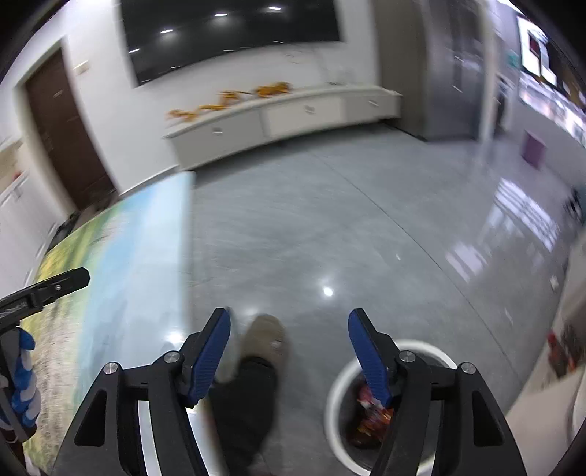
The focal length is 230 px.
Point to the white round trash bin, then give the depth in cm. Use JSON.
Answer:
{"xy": [339, 395], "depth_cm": 30.1}

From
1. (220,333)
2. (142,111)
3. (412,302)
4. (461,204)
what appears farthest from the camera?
(142,111)

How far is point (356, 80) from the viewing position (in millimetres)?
1461

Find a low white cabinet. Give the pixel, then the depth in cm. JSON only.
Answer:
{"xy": [286, 117], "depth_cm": 130.6}

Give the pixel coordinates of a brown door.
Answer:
(62, 128)

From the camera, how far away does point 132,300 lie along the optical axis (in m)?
0.239

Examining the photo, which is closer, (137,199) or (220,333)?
(220,333)

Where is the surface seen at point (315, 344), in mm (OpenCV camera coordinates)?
(74, 264, 625)

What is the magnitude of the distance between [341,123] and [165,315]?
1717mm

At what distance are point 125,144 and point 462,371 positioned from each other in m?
1.888

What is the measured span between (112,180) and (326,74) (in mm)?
1904

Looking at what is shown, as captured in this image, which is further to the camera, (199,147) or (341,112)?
(341,112)

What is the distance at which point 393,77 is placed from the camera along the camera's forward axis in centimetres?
129.8

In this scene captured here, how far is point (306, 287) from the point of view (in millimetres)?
757

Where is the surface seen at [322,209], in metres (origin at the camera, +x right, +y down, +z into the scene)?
(0.149, -0.209, 1.018)

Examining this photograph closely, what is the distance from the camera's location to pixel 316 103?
1.292 metres

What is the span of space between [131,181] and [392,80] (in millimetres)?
2307

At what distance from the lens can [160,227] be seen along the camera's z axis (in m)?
0.329

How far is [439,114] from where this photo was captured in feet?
4.171

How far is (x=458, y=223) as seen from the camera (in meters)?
0.850

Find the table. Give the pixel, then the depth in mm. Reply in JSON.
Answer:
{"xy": [121, 264], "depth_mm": 290}
